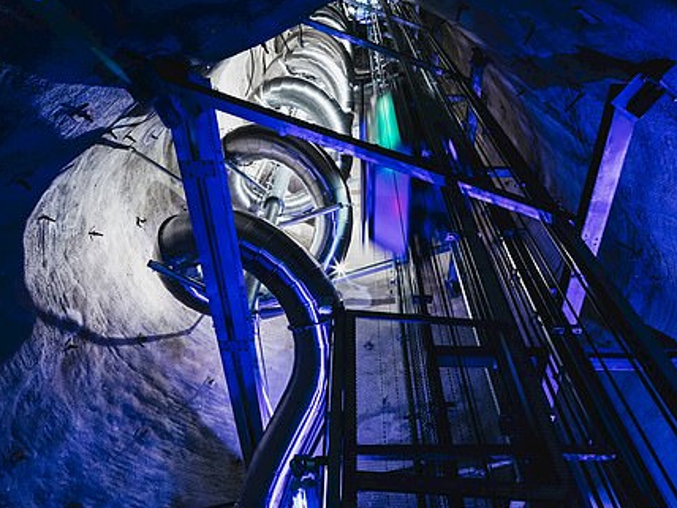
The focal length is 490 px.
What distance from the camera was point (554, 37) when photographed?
339 centimetres

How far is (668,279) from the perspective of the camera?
3396 millimetres

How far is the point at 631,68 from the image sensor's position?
9.57ft

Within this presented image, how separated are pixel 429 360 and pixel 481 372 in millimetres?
3407

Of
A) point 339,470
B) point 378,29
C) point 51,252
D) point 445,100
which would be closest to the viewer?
point 339,470

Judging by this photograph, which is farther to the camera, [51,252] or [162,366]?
[162,366]

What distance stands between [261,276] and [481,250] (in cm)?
233

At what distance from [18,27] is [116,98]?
952 millimetres

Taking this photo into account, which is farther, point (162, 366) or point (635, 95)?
point (162, 366)

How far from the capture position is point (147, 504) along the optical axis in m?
4.48

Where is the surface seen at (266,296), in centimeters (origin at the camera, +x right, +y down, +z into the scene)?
(-107, 65, 716)

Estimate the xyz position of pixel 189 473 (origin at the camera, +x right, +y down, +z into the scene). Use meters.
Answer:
(-1.58, 2.32, 4.96)

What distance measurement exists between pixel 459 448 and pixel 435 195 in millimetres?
5265

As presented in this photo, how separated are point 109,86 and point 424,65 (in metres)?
3.44

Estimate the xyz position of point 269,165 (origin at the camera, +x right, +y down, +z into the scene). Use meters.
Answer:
(-1.38, -1.74, 9.74)

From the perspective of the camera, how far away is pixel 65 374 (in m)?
4.51

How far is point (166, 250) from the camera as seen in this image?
194 inches

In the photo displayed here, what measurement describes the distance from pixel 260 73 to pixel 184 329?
19.3ft

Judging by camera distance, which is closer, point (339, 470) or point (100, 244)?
point (339, 470)

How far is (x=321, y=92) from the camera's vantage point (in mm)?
8121

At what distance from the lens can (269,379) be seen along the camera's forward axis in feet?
22.1

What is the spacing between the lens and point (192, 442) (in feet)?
17.3

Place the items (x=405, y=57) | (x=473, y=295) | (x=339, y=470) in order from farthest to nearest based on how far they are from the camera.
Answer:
(x=405, y=57)
(x=473, y=295)
(x=339, y=470)
